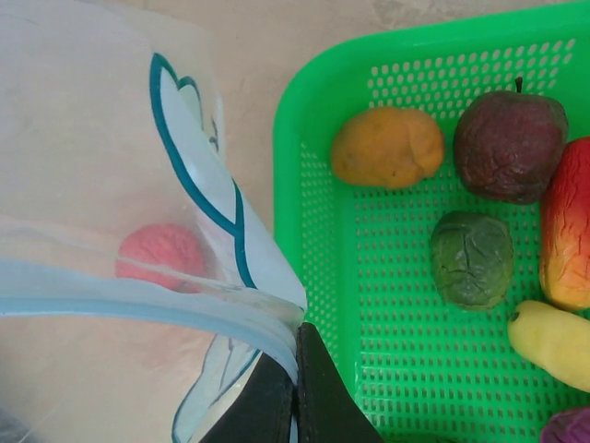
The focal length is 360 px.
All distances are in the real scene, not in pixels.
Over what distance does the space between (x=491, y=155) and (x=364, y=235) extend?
117 millimetres

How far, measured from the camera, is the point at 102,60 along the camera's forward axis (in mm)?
413

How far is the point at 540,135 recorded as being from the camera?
9.23 inches

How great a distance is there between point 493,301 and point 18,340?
1.506 ft

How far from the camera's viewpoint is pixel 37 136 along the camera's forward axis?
40.2cm

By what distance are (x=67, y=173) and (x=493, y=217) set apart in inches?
16.39

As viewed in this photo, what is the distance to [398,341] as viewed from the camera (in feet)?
0.966

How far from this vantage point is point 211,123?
0.376m

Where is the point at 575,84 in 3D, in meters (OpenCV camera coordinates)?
(0.203, -0.096, 0.258)

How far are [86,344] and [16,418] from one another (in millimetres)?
107

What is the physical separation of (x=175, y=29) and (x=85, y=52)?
0.361 ft

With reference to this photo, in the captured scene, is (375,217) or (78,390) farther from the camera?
(78,390)

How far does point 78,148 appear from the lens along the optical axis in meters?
0.399

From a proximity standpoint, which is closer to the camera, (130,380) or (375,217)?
(375,217)

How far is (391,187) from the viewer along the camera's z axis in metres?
0.284

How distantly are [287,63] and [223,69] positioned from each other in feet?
0.228

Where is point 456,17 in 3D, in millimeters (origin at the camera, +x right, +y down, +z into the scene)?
(153, -188, 335)

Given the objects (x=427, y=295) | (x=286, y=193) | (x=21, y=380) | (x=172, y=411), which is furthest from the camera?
(x=21, y=380)

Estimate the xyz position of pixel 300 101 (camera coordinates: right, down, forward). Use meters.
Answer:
(0.006, -0.082, 0.254)

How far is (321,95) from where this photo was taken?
261mm

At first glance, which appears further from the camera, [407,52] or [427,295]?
[427,295]

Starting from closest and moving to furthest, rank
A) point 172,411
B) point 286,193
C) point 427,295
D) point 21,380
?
1. point 286,193
2. point 427,295
3. point 172,411
4. point 21,380

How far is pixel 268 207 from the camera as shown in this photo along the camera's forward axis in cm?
34.5
